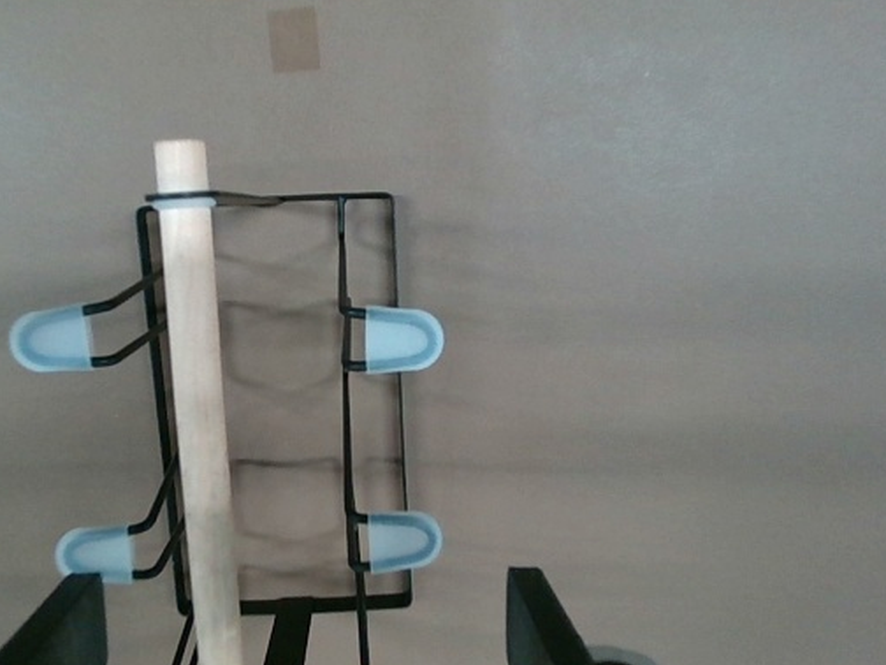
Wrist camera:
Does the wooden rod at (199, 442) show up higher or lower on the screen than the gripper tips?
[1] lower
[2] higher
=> 2
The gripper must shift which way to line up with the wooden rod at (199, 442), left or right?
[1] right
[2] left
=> 2
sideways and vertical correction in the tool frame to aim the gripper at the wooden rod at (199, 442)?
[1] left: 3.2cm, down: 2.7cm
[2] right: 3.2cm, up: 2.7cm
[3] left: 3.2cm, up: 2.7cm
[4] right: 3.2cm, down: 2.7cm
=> 3
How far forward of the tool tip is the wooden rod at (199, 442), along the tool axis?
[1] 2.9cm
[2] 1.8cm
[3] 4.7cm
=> 1
